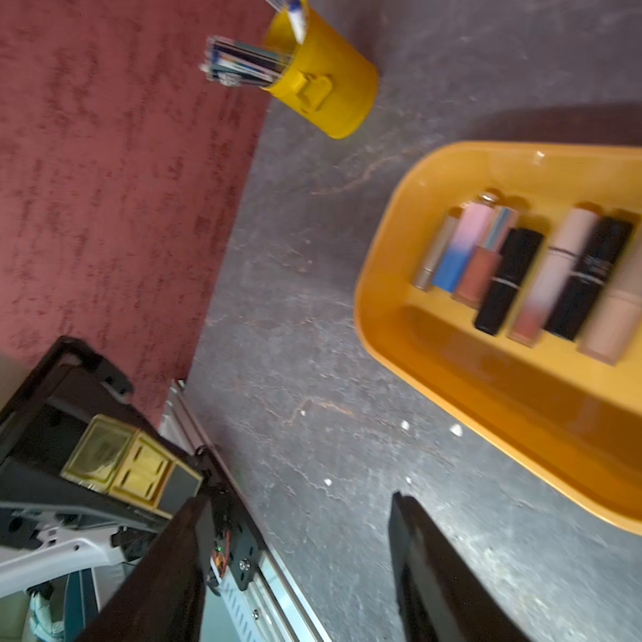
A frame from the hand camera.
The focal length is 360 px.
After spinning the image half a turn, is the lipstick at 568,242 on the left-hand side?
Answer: yes
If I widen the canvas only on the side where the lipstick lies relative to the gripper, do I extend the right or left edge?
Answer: right
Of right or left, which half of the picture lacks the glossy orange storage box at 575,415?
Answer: left
